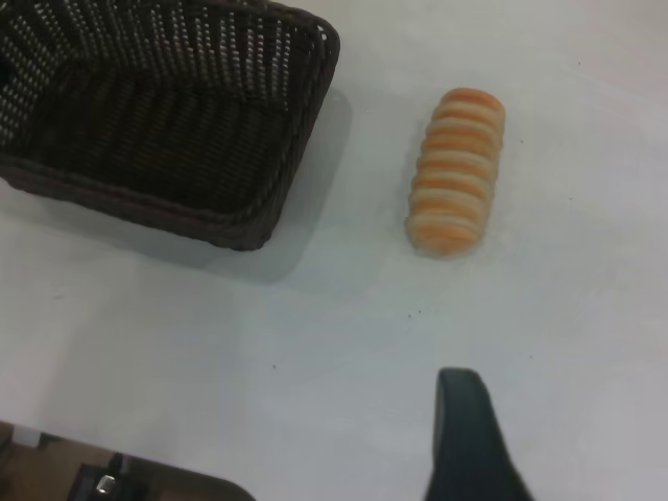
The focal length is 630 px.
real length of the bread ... 5.5 in
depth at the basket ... 22.7 in
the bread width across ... 2.5 in
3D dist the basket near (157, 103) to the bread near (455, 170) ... 10.9 in
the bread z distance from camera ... 19.3 in
